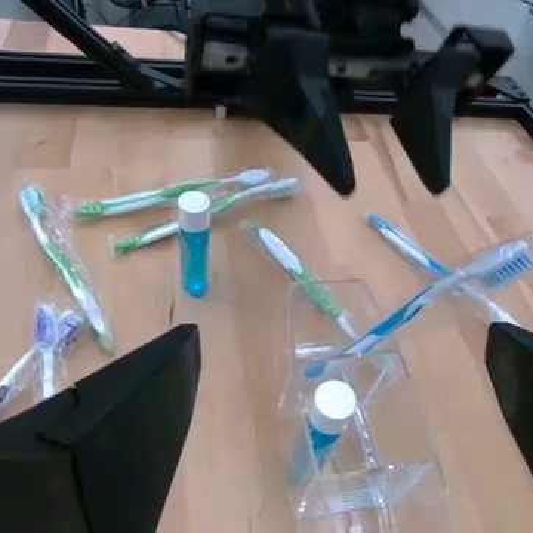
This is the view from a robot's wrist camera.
hand lateral shift for the small teal bottle at (193, 200): Left by 8.9 cm
TCP approach offset of the small teal bottle at (193, 200): 23.4 cm
